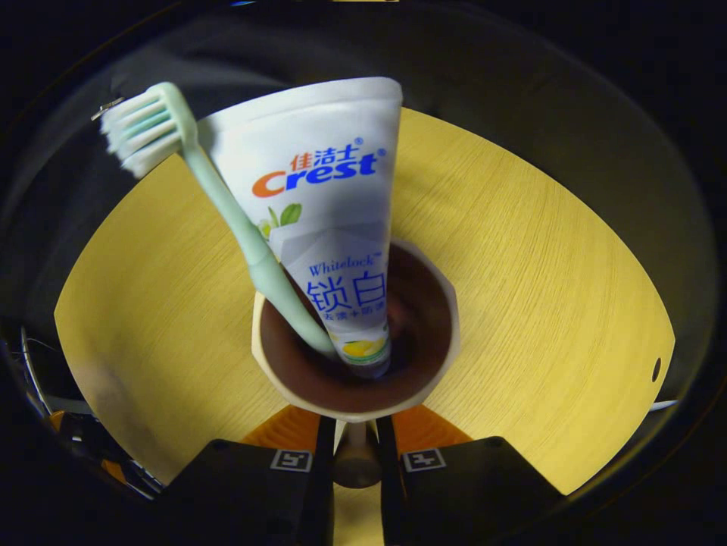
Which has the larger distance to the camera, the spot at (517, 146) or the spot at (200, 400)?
The spot at (517, 146)
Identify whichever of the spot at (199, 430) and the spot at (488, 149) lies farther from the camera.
The spot at (488, 149)
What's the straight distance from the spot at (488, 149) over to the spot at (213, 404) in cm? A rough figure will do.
45 cm
